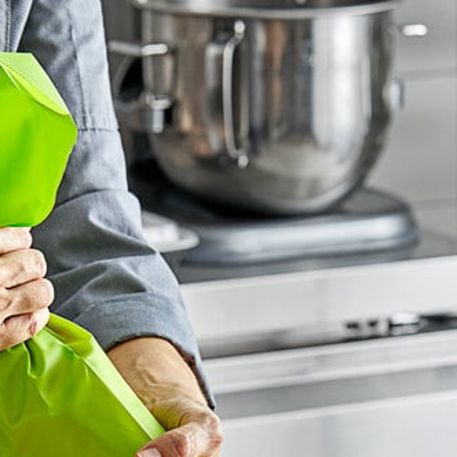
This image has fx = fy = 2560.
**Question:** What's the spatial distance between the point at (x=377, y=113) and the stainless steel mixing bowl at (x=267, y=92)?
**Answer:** 0.12 m

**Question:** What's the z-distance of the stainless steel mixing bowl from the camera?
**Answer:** 2.45 m

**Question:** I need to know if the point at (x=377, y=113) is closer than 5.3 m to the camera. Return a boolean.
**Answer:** true

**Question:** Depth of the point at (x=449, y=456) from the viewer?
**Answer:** 2.48 m

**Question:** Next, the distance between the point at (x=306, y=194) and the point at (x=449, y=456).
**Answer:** 0.29 m

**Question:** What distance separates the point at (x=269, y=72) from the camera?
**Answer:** 2.45 m

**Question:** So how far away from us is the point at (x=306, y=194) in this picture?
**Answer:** 2.51 m

